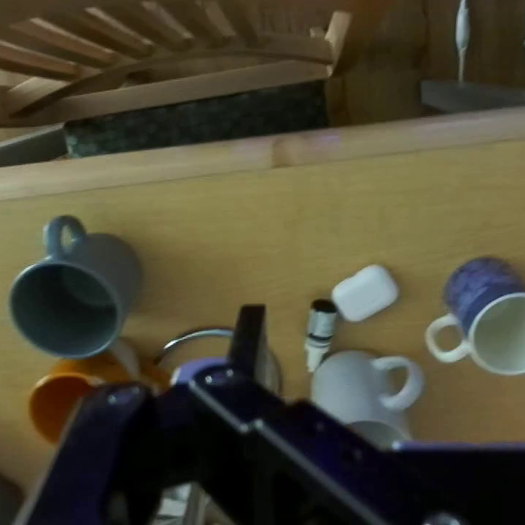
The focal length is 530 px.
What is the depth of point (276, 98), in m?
0.77
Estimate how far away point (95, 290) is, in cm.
52.2
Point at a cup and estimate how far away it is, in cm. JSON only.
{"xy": [55, 399], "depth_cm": 50.3}
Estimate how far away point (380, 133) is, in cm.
48.0
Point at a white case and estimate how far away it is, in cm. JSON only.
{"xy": [365, 292], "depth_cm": 51.7}
